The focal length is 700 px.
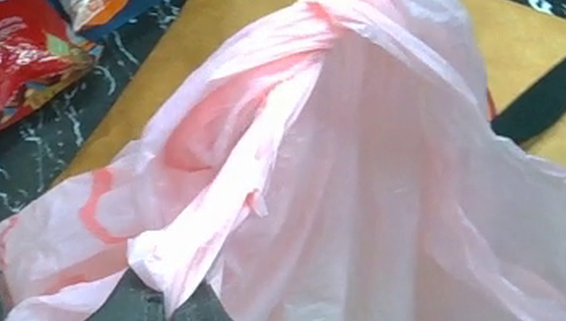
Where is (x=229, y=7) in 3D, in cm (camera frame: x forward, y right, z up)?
(51.8, -4.0, 11.2)

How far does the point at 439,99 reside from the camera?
0.172 metres

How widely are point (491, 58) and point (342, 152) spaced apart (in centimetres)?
39.8

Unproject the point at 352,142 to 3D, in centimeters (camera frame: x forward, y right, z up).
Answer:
(17.1, 1.6, 0.4)

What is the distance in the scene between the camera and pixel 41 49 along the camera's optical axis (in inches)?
18.34

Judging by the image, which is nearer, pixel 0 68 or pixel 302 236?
pixel 302 236

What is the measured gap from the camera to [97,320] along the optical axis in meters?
0.100

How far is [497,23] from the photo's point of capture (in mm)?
549

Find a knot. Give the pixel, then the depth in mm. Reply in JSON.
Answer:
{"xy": [321, 21], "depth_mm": 156}

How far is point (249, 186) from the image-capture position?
0.423ft

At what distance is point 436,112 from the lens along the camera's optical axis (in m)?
0.174

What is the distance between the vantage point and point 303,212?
16.6 centimetres

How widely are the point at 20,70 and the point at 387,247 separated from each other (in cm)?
35.1

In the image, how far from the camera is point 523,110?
0.515 meters

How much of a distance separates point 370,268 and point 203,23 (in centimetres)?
36.3

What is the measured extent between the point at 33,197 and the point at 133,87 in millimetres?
103
